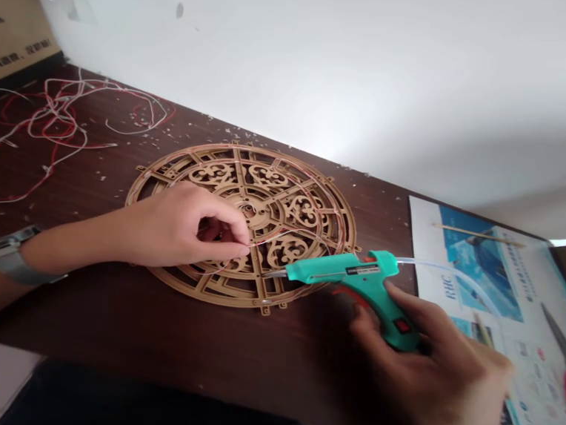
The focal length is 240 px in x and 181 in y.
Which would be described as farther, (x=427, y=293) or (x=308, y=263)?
(x=427, y=293)

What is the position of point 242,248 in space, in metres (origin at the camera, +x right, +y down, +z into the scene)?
(-0.038, 0.044, 0.220)

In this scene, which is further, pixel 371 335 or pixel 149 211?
pixel 371 335

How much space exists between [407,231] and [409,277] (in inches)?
3.53

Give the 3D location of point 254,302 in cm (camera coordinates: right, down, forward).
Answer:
(-2.9, 11.6, 23.4)

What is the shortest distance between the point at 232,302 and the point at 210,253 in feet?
0.269

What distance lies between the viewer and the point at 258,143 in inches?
13.96

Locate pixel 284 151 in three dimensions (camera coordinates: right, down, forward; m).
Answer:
(0.000, -0.124, 0.371)

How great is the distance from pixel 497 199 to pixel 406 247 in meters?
0.254

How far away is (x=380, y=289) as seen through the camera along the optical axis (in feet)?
0.788

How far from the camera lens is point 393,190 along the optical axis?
0.437 meters

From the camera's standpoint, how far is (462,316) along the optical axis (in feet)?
1.172

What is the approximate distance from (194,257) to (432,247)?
1.182 feet

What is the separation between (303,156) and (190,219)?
0.872ft

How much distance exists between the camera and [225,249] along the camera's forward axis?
197mm

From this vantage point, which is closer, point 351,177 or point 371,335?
point 371,335

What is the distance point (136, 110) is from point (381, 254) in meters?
0.377

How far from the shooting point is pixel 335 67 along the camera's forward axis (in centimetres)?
40.1

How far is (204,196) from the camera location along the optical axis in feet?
0.575

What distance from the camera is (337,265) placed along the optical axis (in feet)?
0.801

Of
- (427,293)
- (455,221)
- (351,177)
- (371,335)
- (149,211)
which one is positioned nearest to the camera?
(149,211)

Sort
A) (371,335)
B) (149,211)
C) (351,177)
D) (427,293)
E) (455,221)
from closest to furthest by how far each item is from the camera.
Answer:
1. (149,211)
2. (371,335)
3. (427,293)
4. (351,177)
5. (455,221)

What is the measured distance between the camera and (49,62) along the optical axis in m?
0.259
